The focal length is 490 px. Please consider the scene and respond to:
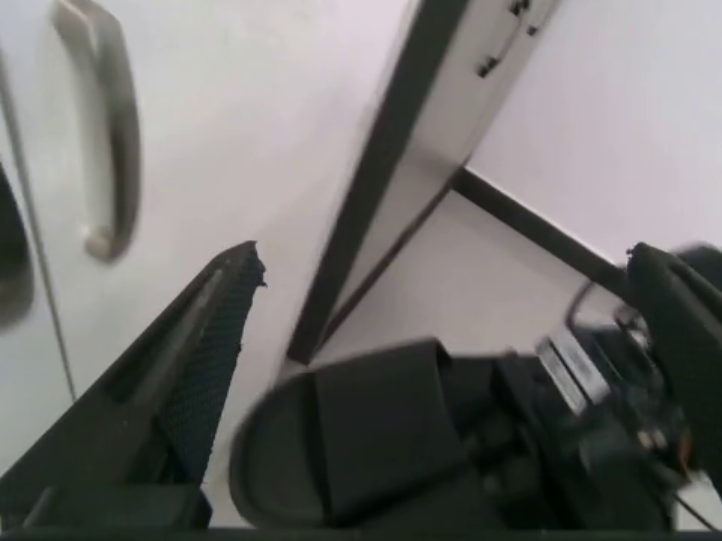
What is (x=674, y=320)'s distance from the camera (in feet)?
0.322

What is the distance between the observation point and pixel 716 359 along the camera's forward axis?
0.083 metres

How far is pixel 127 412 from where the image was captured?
7.9 cm

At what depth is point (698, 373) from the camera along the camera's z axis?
3.51 inches

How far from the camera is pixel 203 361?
96mm

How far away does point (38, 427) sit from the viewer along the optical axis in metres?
0.243
